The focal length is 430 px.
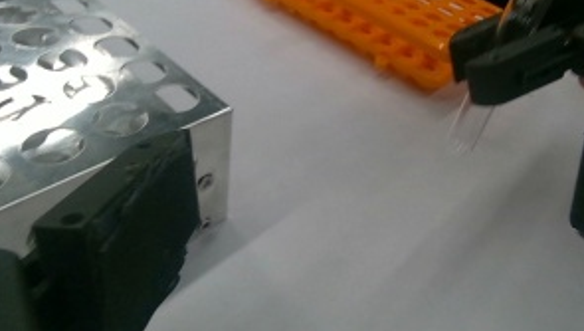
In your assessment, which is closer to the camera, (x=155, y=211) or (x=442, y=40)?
(x=155, y=211)

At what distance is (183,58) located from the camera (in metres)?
0.33

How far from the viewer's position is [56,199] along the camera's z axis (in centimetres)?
14.7

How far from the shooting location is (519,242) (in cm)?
23.8

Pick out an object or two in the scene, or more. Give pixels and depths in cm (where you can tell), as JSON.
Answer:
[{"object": "tube", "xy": [474, 121]}, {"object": "perforated metal rack", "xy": [42, 94], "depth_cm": 17.2}]

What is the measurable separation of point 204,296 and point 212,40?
22.5 centimetres

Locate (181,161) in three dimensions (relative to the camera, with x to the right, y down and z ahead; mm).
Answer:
(-24, -1, 96)

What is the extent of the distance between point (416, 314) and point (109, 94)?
16.6cm

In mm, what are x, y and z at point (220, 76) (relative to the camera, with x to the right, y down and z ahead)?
(-52, -66, 322)

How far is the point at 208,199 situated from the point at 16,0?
13.5 cm

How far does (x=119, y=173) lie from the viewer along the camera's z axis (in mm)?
84

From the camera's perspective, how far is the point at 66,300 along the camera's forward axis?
0.07 metres

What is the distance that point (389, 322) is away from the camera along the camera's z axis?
0.651 ft

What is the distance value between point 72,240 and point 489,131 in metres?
0.31

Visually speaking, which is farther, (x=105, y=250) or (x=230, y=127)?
(x=230, y=127)

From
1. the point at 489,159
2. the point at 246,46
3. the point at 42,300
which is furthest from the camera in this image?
the point at 246,46

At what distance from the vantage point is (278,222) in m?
0.23

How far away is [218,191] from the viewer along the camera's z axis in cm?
21.1
